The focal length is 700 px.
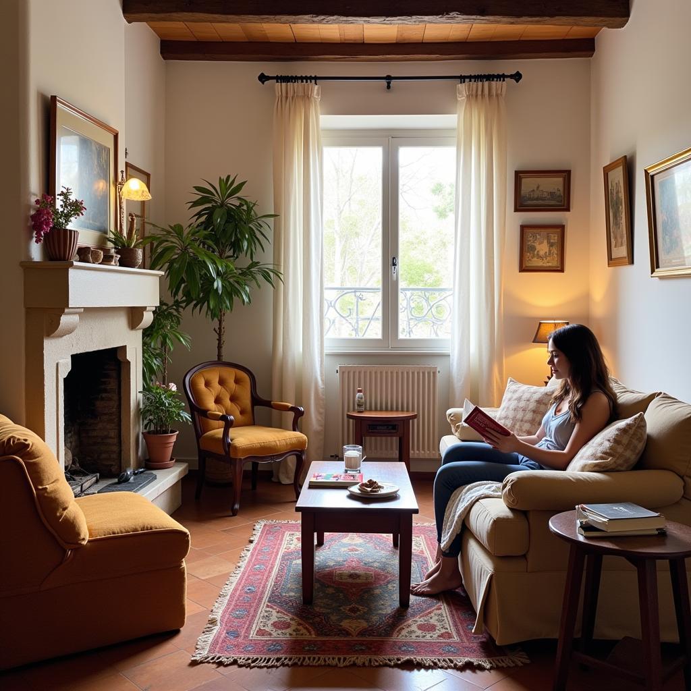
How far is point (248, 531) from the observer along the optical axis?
4.15 m

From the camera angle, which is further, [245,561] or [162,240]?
[162,240]

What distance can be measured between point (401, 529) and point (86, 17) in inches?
119

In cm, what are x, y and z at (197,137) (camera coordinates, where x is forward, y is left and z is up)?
(541, 114, 160)

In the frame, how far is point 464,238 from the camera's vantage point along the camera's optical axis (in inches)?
207

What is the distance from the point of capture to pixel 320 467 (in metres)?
3.74

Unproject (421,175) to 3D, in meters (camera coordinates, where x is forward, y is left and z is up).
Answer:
(5.57, -0.60, 1.35)

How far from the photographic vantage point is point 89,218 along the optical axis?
3.68 metres

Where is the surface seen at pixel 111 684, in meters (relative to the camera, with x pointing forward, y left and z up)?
(2.43, 0.81, -1.17)

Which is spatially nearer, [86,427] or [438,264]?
[86,427]

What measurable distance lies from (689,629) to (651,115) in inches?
118

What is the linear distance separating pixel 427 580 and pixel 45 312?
2108 mm

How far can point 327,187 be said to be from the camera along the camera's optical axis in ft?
18.3

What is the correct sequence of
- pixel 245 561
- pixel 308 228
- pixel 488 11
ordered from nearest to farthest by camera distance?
pixel 245 561
pixel 488 11
pixel 308 228

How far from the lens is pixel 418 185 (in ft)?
18.3

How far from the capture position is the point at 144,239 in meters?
4.36

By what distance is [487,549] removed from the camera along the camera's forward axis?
275cm

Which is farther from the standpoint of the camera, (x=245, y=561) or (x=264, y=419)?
(x=264, y=419)

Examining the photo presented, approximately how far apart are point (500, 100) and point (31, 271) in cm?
361

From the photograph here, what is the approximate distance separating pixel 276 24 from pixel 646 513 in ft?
13.3

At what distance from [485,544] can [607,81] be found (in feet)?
12.0

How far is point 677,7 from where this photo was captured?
374 cm

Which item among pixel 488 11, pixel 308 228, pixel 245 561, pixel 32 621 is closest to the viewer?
pixel 32 621
